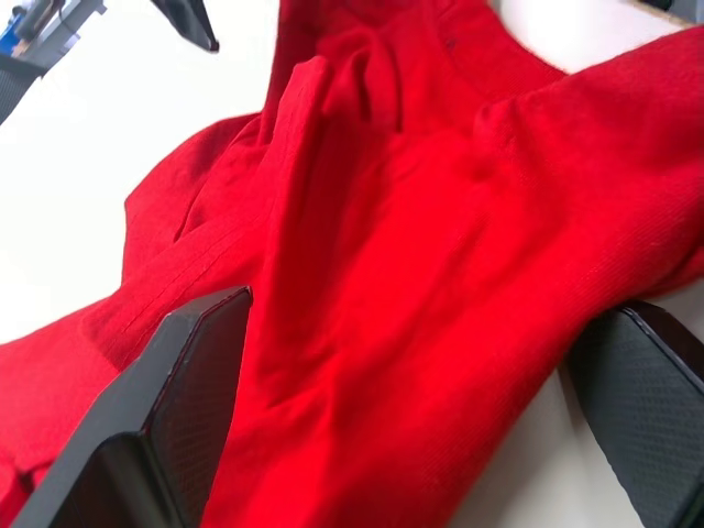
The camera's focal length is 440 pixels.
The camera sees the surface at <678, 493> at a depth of 61 mm.
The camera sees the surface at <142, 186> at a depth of 206 mm.
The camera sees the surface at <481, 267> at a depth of 98 mm.
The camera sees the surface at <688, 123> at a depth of 77 mm.
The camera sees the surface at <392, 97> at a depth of 144 mm.
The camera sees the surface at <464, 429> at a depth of 81 mm.
